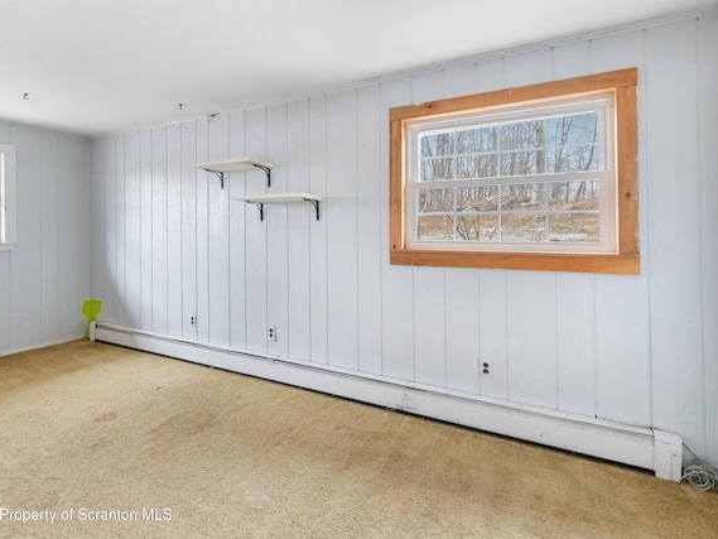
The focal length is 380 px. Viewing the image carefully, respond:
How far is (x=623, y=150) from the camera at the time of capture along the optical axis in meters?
2.02

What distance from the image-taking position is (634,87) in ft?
6.58

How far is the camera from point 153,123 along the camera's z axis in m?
3.66

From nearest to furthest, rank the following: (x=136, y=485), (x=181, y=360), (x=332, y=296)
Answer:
(x=136, y=485)
(x=332, y=296)
(x=181, y=360)

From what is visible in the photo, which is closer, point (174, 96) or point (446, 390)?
point (446, 390)

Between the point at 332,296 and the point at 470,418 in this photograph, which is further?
the point at 332,296

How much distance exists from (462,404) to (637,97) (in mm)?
1924

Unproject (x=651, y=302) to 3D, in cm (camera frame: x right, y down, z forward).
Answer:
(150, 17, 200)

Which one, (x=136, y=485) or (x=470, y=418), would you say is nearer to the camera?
(x=136, y=485)

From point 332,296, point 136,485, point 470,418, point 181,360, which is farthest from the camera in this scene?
point 181,360

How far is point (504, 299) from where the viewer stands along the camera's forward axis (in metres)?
2.34

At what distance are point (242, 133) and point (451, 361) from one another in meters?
2.48

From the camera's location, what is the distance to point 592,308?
213cm

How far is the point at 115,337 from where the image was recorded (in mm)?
3999

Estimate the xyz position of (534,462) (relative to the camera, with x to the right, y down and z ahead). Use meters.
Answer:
(0.90, 0.99, 1.99)

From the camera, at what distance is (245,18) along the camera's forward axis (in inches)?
76.3

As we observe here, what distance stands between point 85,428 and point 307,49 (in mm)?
2605

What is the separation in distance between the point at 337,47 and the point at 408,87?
0.58 metres

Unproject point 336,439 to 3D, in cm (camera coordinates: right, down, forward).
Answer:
(-13, 97, 219)

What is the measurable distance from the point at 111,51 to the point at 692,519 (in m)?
3.71

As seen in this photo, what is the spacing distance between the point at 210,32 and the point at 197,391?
2.37 metres

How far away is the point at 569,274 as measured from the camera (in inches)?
85.7

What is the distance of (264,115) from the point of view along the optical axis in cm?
314
